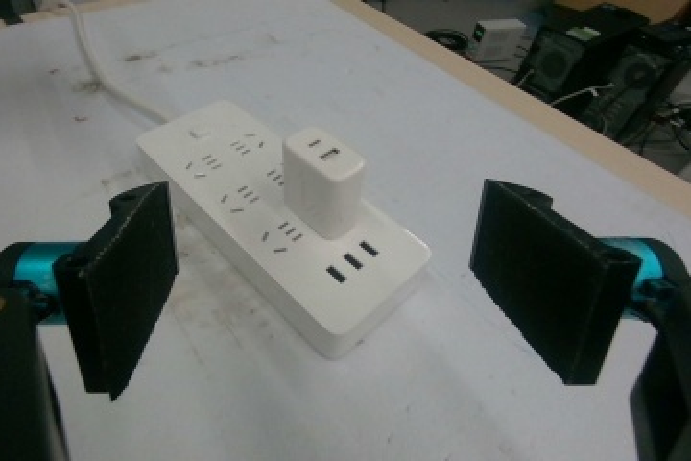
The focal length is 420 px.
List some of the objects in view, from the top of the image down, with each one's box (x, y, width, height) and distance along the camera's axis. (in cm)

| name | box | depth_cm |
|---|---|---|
| black computer tower | [514, 4, 135, 113] | 125.0 |
| white power strip | [138, 102, 292, 257] | 29.0 |
| white charger adapter | [282, 127, 83, 113] | 22.2 |

